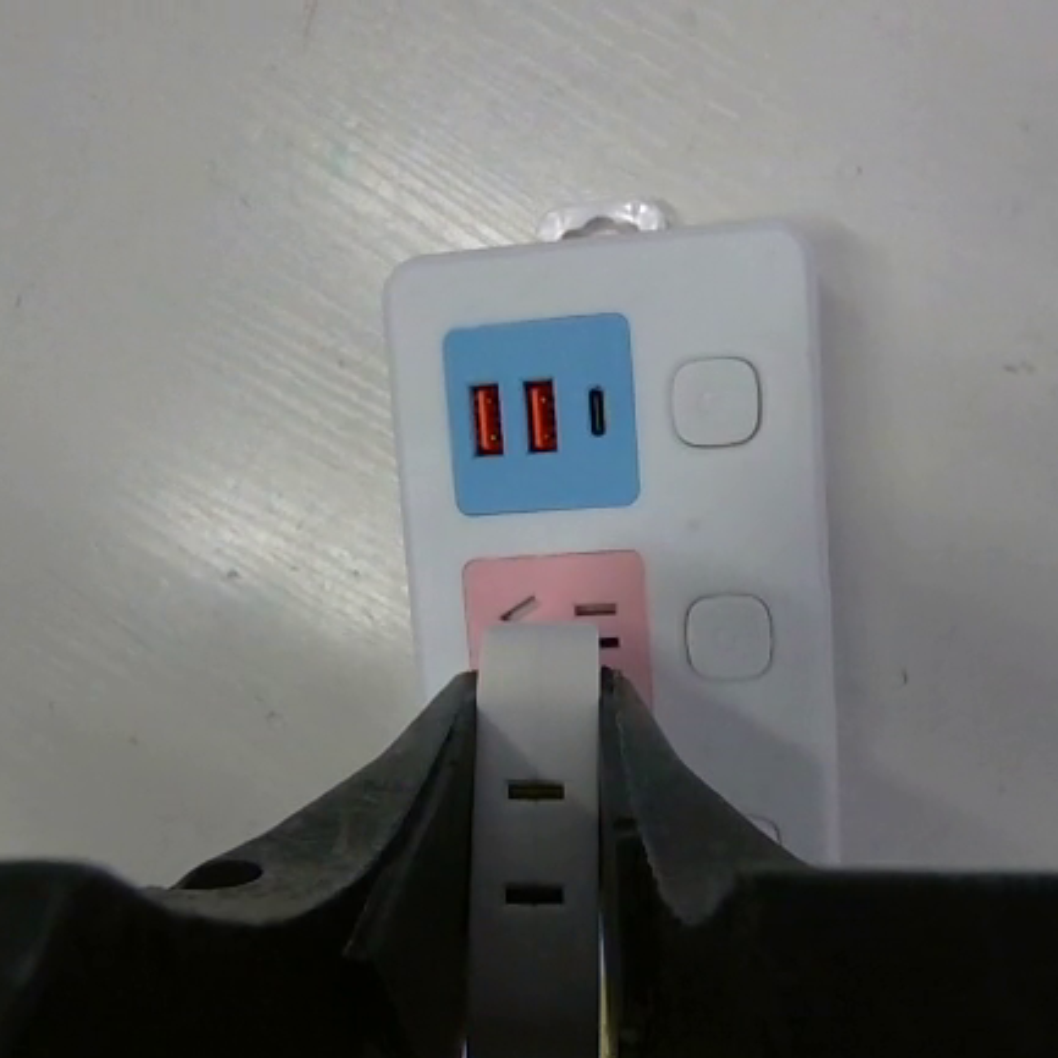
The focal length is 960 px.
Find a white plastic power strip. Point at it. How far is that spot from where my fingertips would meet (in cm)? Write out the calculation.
Where the fingertips would meet: pixel (542, 701), depth ≈ 14.9 cm
White plastic power strip: pixel (609, 404), depth ≈ 16.7 cm
Ahead = object depth − fingertip depth = 16.7 − 14.9 = 1.8 cm
Right of the fingertips ≈ 1.1 cm
Down from the fingertips ≈ -4.9 cm
Distance = √(ahead² + right² + down²) = √(1.8² + 1.1² + (-4.9)²) = 5.3 cm
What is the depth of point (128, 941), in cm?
3.4
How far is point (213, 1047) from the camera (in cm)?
3.3
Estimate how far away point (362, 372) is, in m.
0.203
